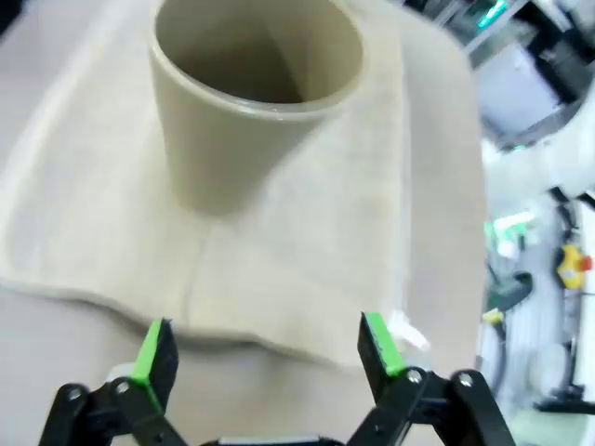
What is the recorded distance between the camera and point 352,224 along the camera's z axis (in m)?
0.276

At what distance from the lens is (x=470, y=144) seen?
38.4cm

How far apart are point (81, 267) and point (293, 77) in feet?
0.592

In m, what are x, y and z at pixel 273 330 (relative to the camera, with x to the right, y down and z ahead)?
(-0.012, 0.070, 0.226)

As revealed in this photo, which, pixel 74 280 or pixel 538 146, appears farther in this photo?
pixel 538 146

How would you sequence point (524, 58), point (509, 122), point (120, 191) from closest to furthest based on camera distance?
1. point (120, 191)
2. point (524, 58)
3. point (509, 122)

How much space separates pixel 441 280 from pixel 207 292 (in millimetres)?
227

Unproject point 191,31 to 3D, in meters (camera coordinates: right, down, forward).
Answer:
(-0.048, -0.096, 0.139)

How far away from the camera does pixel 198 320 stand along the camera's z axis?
216mm

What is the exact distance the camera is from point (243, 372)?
237mm

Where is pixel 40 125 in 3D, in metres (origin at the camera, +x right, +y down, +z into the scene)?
(-0.209, -0.087, 0.217)

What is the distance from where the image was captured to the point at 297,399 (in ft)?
0.804

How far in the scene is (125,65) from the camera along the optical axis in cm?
25.0

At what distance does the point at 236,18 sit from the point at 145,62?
0.162 meters

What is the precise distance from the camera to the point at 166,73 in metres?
0.096

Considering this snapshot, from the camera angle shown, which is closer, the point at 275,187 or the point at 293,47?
the point at 293,47

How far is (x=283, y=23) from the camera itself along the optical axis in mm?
148

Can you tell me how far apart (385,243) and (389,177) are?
62mm

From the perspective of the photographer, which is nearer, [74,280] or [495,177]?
[74,280]

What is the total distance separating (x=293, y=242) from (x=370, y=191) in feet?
0.274

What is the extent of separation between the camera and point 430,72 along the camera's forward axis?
39.8 cm

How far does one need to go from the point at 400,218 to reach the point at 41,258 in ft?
0.930

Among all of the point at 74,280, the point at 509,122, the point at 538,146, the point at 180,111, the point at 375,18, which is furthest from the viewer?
the point at 509,122
